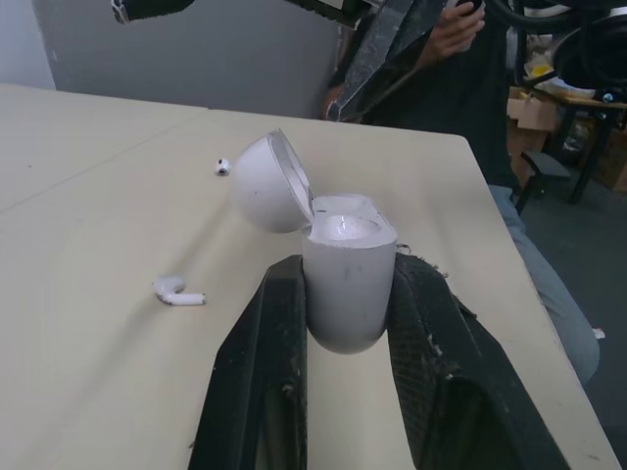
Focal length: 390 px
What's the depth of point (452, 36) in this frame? 73.4 centimeters.
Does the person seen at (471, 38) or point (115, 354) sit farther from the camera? The person seen at (471, 38).
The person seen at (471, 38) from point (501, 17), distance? 65.0 centimeters.
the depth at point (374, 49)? 11.3 centimeters.
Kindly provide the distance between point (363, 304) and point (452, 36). 81.0 centimeters.
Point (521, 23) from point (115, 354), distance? 25.8 centimeters.
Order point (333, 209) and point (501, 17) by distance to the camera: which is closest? Point (333, 209).
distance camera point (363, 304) 7.9 centimeters.
